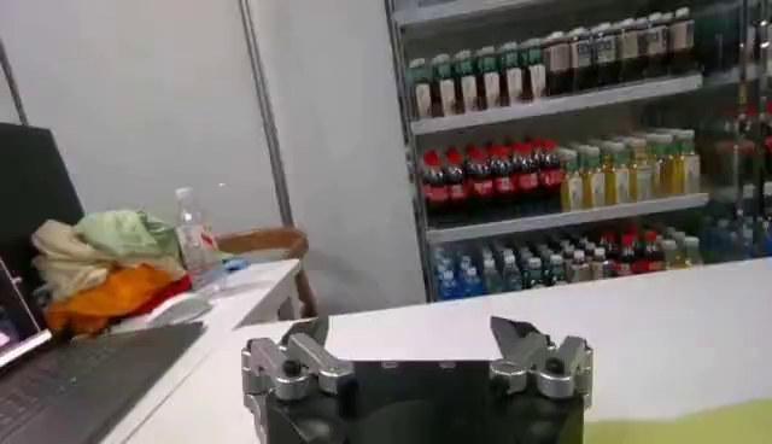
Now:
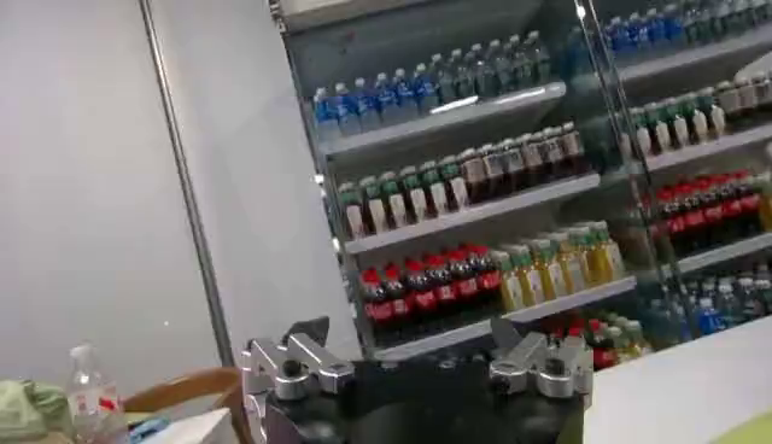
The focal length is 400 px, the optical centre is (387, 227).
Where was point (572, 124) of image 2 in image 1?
[687, 11]
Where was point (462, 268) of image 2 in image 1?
[525, 162]
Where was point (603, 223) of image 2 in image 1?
[691, 132]
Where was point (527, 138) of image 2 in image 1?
[628, 24]
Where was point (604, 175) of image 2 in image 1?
[709, 77]
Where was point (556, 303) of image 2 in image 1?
[616, 209]
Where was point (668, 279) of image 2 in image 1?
[747, 200]
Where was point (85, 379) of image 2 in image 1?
[188, 216]
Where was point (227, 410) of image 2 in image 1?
[298, 260]
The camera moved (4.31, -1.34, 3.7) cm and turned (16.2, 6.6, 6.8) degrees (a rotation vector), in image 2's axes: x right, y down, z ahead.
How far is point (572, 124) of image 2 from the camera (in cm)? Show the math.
In image 1: (687, 11)
Lens distortion: small
Without the rotation = (687, 11) rotated by (-16.2, -6.6, -6.8) degrees = (578, 125)
Parallax in x = 578 - 572 = 6 px, too small to triangulate
Depth ≈ 136.7 cm
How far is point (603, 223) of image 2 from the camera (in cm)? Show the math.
In image 1: (691, 132)
Lens distortion: small
Without the rotation = (691, 132) rotated by (-16.2, -6.6, -6.8) degrees = (610, 220)
Parallax in x = 610 - 603 = 7 px, too small to triangulate
Depth ≈ 134.0 cm
